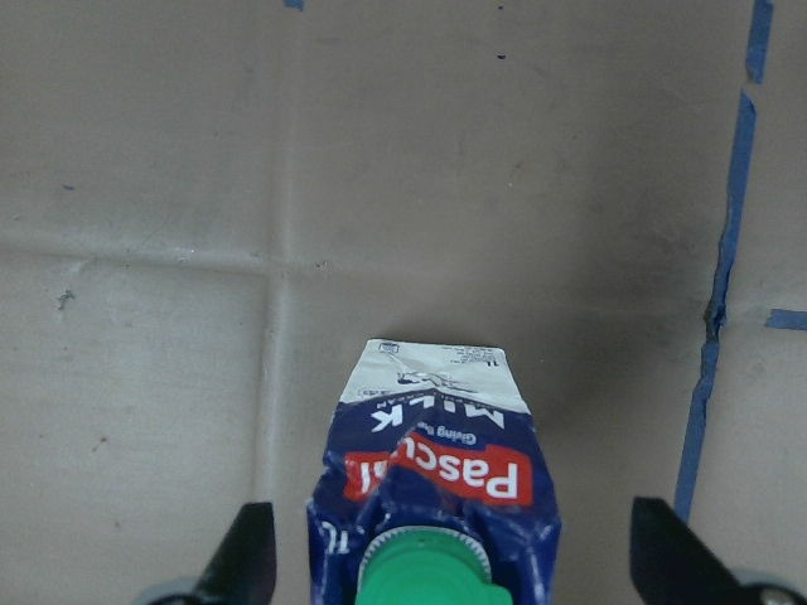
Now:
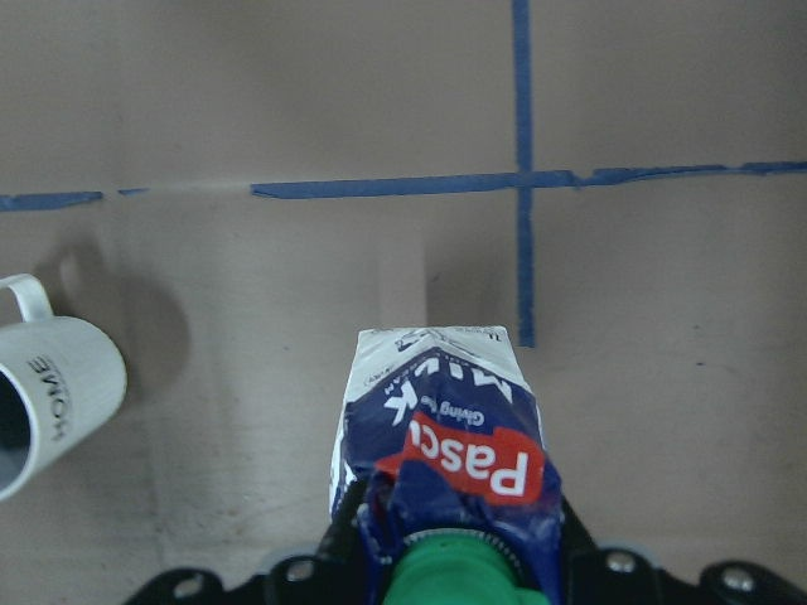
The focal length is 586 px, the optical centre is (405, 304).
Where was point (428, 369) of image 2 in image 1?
moved
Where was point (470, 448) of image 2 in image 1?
moved
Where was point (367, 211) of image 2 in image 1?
out of view
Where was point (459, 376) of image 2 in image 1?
moved
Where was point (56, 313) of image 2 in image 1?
out of view
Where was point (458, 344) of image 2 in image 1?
moved
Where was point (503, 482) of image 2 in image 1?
moved
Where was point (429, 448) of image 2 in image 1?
moved
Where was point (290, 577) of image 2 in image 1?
on the gripper
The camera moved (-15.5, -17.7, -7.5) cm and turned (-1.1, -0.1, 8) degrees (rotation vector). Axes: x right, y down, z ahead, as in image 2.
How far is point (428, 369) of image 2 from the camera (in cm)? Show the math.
Match in image 1: it moved, so can't triangulate
Estimated depth ≈ 19.0 cm
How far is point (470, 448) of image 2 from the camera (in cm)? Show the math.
Match in image 1: it moved, so can't triangulate
Estimated depth ≈ 14.9 cm
